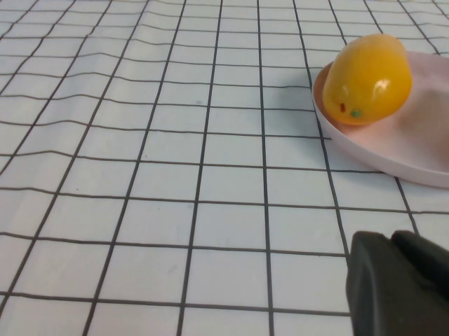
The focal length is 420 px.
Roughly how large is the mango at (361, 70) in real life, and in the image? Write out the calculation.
True span ≈ 6.6 cm
Endpoints: (352, 41), (378, 120)
Span in pixels = sqrt((378 - 352)^2 + (120 - 41)^2) = 83 px
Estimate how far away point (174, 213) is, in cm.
27.7
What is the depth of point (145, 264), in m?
0.248
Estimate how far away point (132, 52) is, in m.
0.436
